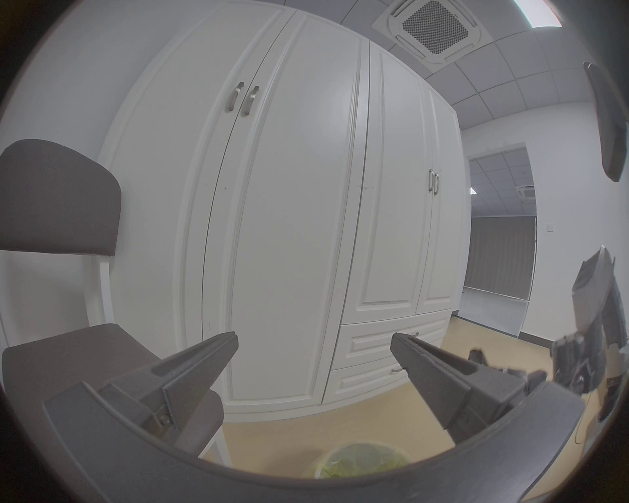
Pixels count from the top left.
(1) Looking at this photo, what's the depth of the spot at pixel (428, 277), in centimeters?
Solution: ~67.4 cm
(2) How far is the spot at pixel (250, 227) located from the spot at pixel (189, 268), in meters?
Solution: ~0.179 m
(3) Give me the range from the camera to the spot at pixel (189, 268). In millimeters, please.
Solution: ~347 mm
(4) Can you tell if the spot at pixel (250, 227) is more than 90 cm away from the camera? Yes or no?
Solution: No
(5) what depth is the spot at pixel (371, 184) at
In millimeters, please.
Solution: ~515 mm
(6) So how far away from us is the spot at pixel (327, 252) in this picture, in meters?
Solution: ~0.475 m
